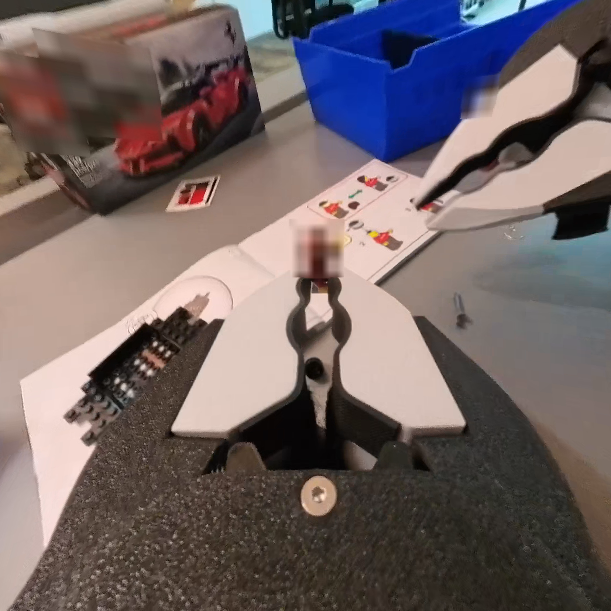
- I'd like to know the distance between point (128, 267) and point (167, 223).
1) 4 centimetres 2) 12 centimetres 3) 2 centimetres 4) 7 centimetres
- 4
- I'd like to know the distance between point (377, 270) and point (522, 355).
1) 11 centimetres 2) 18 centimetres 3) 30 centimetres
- 1
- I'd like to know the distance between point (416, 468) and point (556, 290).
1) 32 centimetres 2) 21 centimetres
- 2
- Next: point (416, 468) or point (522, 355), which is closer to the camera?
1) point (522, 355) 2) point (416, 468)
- 2
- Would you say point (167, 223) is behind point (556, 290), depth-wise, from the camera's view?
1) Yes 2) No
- 1
